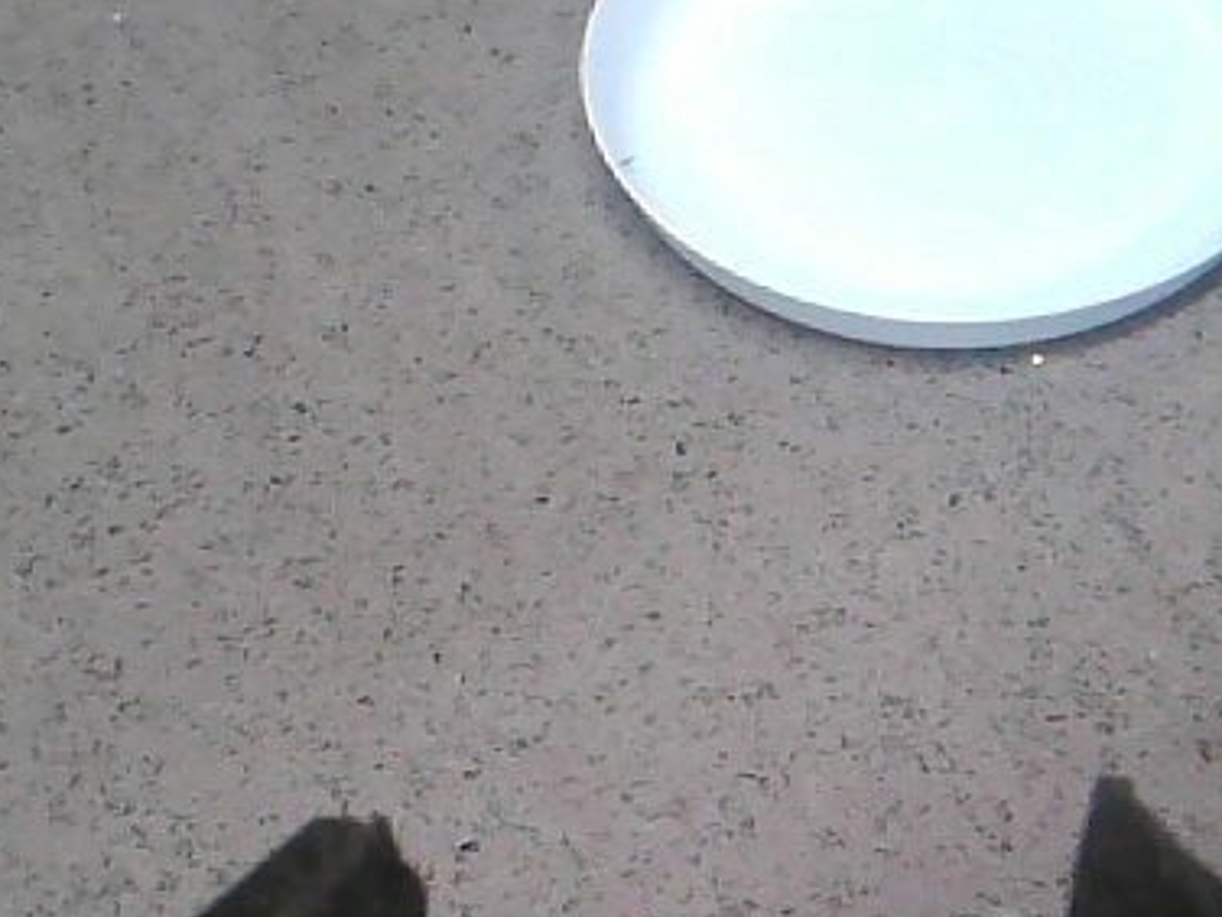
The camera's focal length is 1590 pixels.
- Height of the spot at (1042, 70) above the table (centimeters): 0
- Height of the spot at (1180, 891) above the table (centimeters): 18
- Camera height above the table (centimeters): 28
